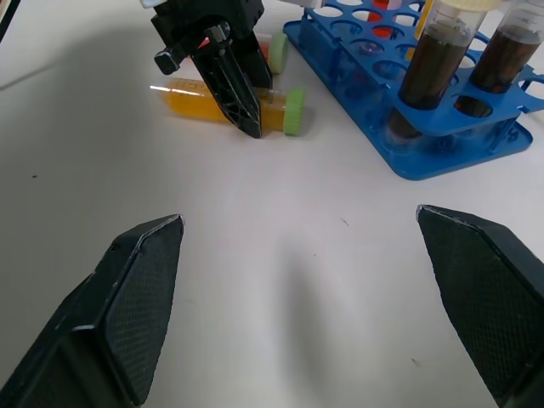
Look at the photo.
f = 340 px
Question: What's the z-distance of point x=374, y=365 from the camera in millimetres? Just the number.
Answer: 157

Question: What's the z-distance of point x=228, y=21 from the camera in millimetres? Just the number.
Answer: 219

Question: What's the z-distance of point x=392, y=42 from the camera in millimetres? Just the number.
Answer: 276

